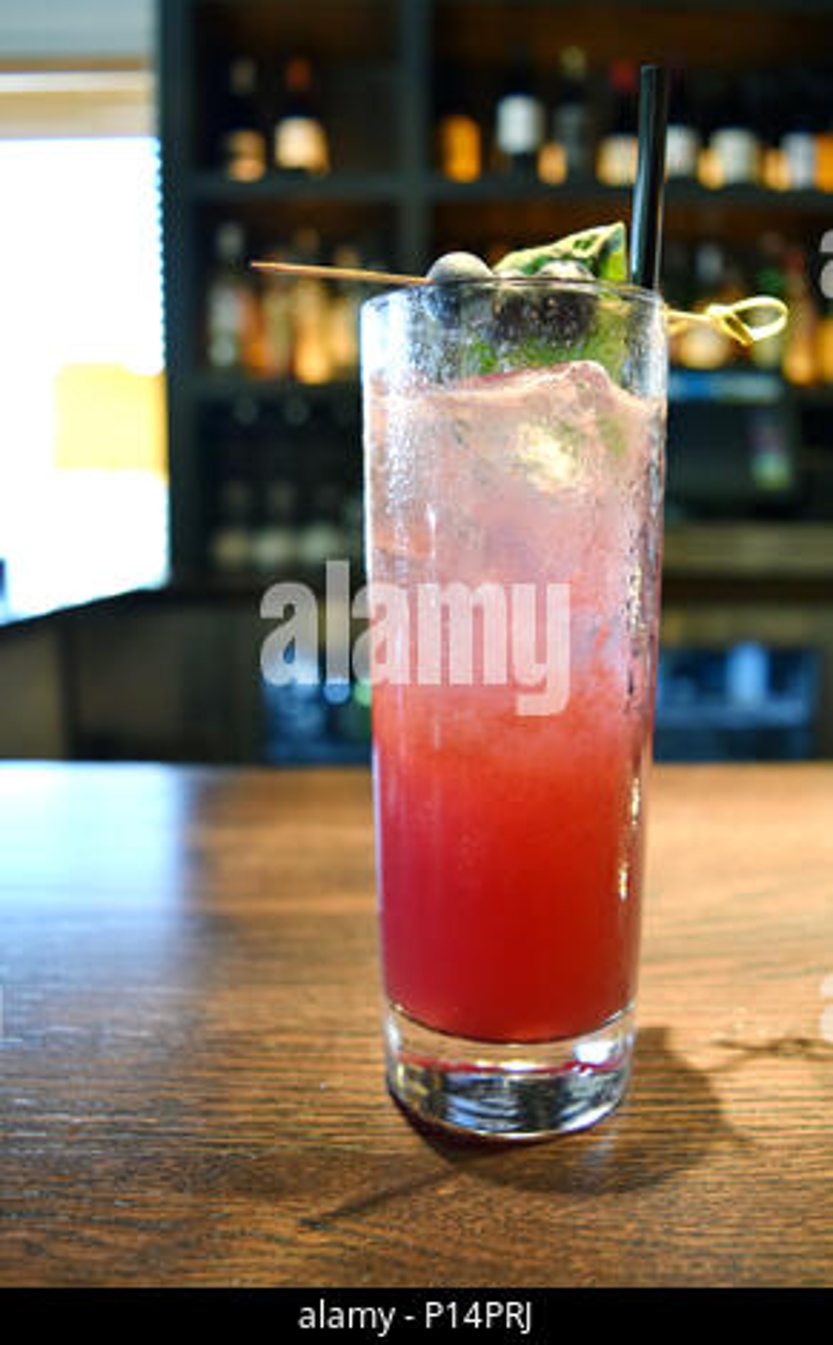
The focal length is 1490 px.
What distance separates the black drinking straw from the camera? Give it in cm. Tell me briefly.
Around 28.3 cm.
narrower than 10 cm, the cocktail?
yes
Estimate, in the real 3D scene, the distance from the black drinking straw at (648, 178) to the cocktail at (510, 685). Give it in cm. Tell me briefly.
Best guess: 10.0 cm.
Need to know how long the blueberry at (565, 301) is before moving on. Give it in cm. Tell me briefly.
1.5 cm.
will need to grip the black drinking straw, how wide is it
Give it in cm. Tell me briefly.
Roughly 0.5 cm.
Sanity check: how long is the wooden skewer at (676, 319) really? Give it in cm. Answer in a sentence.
I'd say 10.5 cm.
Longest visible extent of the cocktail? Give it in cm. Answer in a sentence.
I'd say 16.5 cm.
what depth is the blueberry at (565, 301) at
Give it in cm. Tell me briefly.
26.4 cm.
